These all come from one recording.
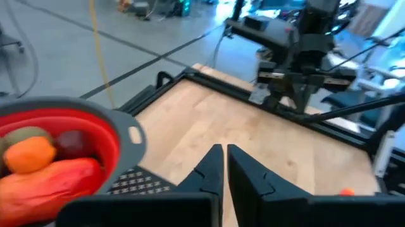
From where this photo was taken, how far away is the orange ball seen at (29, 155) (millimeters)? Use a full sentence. The distance from the camera to the orange ball seen at (29, 155) comes out to 214mm.
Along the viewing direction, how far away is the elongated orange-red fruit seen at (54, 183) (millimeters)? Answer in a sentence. The distance between the lens and the elongated orange-red fruit seen at (54, 183) is 218mm.
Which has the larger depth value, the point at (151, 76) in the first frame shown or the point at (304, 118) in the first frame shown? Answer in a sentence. For the point at (151, 76) in the first frame shown versus the point at (304, 118) in the first frame shown, the deeper object is the point at (151, 76) in the first frame shown.
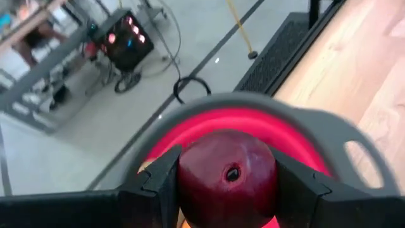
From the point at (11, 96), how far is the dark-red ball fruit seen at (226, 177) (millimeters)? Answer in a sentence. As the crow flies, the point at (11, 96) to the dark-red ball fruit seen at (226, 177) is 2484mm.
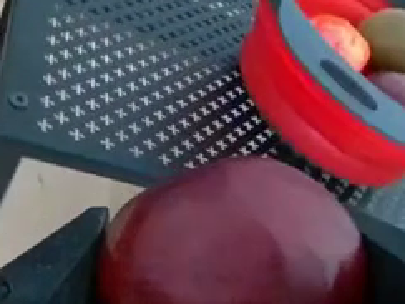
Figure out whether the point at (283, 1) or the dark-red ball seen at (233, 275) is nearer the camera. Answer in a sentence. Comparing the dark-red ball seen at (233, 275) with the point at (283, 1), the nearer to the camera is the dark-red ball seen at (233, 275).
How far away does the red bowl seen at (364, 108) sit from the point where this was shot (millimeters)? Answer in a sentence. The red bowl seen at (364, 108) lies at roughly 252mm from the camera.
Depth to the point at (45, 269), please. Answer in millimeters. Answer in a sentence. Along the camera's viewing axis, the point at (45, 269) is 74mm out.
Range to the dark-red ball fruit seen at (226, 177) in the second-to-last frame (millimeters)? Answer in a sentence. The dark-red ball fruit seen at (226, 177) in the second-to-last frame is at a depth of 74mm.
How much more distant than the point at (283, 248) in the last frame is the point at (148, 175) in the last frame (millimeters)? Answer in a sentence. The depth of the point at (148, 175) in the last frame minus the depth of the point at (283, 248) in the last frame comes out to 188mm.
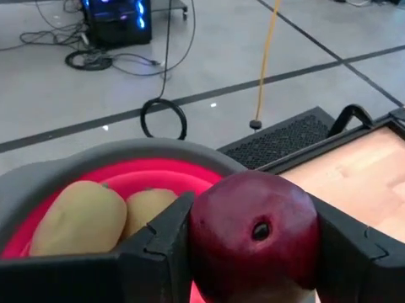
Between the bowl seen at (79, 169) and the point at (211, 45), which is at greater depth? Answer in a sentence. Comparing how far the bowl seen at (79, 169) and the point at (211, 45) are from the camera, the farther is the point at (211, 45).
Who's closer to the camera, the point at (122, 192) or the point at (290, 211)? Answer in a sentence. Between the point at (122, 192) and the point at (290, 211), the one closer to the camera is the point at (290, 211).
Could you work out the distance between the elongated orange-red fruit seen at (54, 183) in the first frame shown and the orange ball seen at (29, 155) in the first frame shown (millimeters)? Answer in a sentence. The actual distance between the elongated orange-red fruit seen at (54, 183) in the first frame shown and the orange ball seen at (29, 155) in the first frame shown is close to 40mm.
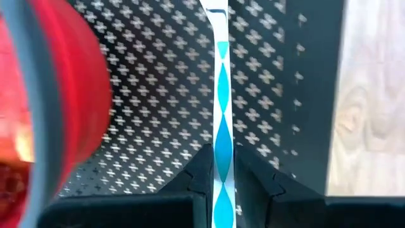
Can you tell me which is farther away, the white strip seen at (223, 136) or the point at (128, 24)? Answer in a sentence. Of the pair the white strip seen at (223, 136) and the point at (128, 24), the one farther out is the point at (128, 24).
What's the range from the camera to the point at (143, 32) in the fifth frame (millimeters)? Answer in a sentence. The range from the camera to the point at (143, 32) in the fifth frame is 141mm.
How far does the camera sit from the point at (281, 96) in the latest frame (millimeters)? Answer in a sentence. The point at (281, 96) in the latest frame lies at roughly 122mm from the camera.
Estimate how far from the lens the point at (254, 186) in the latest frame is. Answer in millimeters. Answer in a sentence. The distance from the camera to the point at (254, 186) in the latest frame comes out to 73mm.
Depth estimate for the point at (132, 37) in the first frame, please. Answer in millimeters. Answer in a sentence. The range from the camera to the point at (132, 37) in the first frame is 3381mm.
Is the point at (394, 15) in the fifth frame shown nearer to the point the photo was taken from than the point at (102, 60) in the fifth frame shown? no
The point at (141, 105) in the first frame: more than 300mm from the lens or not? yes
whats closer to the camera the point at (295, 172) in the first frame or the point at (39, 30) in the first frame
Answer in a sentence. Depth-wise, of the point at (295, 172) in the first frame and the point at (39, 30) in the first frame, the nearer is the point at (295, 172) in the first frame.
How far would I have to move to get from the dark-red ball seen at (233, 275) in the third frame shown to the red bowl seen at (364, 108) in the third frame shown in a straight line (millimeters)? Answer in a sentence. The red bowl seen at (364, 108) in the third frame shown lies at a distance from the dark-red ball seen at (233, 275) in the third frame shown of about 194mm.
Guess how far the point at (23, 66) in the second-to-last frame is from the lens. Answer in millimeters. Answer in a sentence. From where the picture was taken, the point at (23, 66) in the second-to-last frame is about 2019mm away.
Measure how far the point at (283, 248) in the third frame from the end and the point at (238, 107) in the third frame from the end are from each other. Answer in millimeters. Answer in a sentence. The straight-line distance between the point at (283, 248) in the third frame from the end and the point at (238, 107) in the third frame from the end is 269mm.
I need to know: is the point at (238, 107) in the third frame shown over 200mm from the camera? yes
